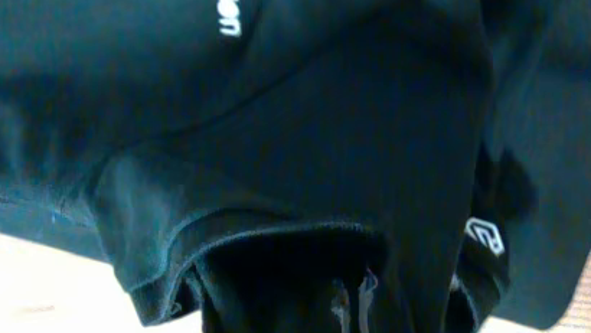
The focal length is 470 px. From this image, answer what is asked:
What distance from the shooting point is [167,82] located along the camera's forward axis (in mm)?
235

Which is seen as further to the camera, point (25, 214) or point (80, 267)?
point (80, 267)

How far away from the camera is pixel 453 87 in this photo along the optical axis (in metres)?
0.181

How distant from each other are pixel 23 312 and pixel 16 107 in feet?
0.644

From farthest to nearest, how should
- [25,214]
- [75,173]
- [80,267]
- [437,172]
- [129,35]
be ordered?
[80,267], [25,214], [75,173], [129,35], [437,172]

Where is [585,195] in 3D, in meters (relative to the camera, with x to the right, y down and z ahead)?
(0.132, 0.013, 0.199)

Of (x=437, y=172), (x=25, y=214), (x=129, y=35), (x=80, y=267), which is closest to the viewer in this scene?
(x=437, y=172)

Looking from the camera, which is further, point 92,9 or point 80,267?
point 80,267

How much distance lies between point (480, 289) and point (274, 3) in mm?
144

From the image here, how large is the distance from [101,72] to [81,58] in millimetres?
12

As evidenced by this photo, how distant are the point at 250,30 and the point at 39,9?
0.110 metres

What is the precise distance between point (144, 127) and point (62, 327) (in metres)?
0.221

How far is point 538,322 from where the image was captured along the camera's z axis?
0.762ft

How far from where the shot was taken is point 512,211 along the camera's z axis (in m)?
0.200

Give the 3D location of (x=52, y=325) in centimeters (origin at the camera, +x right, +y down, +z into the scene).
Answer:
(-18.2, 12.0, 38.3)

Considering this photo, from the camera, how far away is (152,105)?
0.788 feet

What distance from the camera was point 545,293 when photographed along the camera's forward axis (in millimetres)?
219

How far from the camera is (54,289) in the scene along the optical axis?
36.2 cm

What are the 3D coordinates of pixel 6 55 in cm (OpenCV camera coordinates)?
(-14.8, -5.8, 25.6)

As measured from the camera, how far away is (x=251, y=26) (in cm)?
21.1

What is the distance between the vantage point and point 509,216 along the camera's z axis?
0.201 meters

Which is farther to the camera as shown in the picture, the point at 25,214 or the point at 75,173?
the point at 25,214

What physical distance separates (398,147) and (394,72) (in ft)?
0.103
